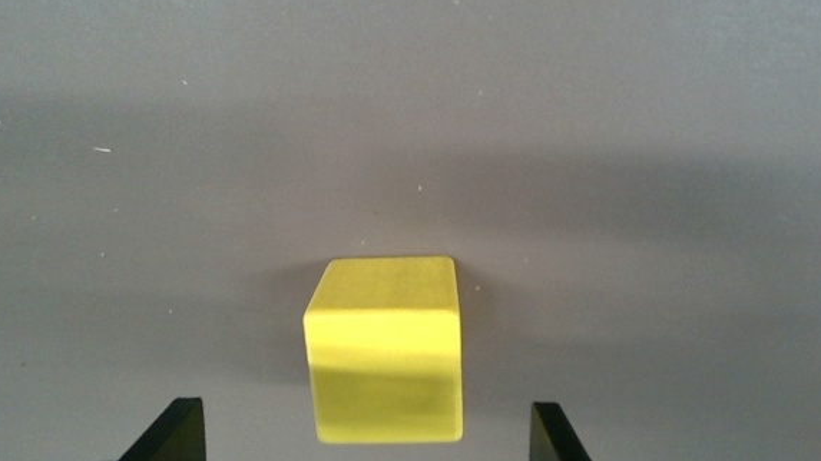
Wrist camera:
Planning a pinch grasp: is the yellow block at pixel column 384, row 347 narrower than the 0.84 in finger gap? No
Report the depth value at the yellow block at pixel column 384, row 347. 6.8 in
